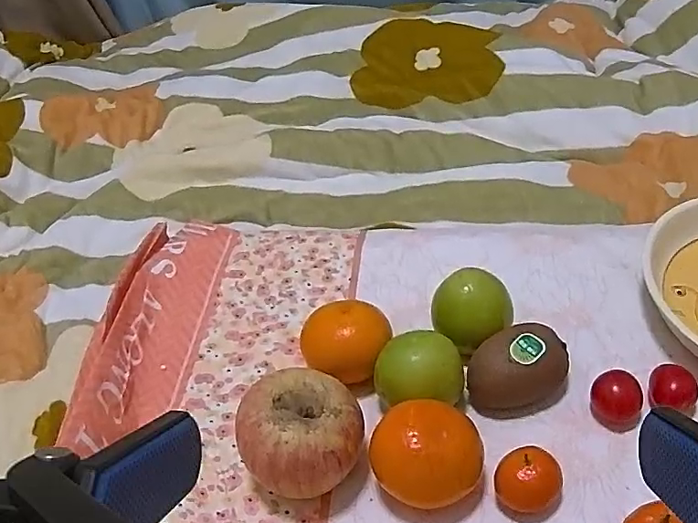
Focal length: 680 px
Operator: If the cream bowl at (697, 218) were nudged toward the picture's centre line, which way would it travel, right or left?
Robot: left
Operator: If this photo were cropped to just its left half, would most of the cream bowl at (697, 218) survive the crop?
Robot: no
